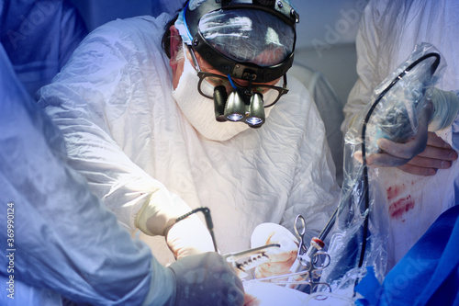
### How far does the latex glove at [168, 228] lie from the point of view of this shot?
Its depth is about 1.20 m.

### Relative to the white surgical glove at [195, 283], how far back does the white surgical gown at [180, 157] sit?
0.29 m farther.

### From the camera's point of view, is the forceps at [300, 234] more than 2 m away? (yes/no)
No

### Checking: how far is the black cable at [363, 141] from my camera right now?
About 1.26 m from the camera.

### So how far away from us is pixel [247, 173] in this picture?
Roughly 1.40 m from the viewpoint.

